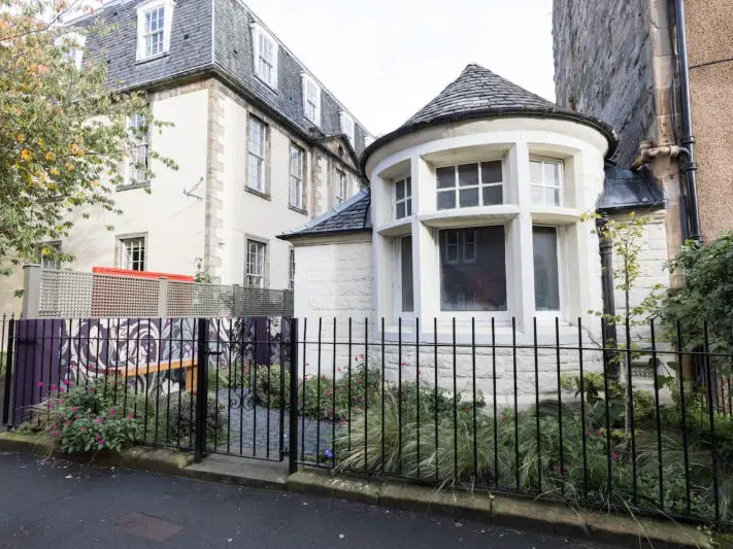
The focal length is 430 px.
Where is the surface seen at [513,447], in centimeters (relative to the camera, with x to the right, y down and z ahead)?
(126, 149, 373)

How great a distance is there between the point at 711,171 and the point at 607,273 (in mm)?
2480

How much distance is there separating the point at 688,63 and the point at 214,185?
396 inches

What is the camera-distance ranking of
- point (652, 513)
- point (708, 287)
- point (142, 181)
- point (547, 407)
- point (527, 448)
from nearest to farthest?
point (652, 513), point (527, 448), point (708, 287), point (547, 407), point (142, 181)

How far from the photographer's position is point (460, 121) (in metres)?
5.97

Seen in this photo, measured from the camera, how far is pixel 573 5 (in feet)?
38.0

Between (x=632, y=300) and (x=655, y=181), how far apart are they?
180cm

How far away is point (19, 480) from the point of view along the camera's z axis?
3.96 metres

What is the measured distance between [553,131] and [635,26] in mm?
3082

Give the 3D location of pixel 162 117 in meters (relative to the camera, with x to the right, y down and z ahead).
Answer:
(-5.74, -4.41, 12.04)

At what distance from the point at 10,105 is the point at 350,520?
8.85 m

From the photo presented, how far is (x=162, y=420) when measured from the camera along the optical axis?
499 centimetres

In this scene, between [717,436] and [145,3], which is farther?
[145,3]

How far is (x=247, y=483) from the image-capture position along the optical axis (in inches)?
150

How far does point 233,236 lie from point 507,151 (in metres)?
8.17

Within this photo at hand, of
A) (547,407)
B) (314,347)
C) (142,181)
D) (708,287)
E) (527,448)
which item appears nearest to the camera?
(527,448)

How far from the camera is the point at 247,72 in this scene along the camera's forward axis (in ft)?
42.7

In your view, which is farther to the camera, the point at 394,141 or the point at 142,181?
the point at 142,181

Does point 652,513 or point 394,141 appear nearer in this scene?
point 652,513

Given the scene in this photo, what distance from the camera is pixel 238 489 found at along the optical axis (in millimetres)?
3762

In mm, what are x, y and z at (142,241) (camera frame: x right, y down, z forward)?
(-6365, -941, 12172)

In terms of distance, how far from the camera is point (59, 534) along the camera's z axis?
303 centimetres

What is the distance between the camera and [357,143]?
70.5 feet
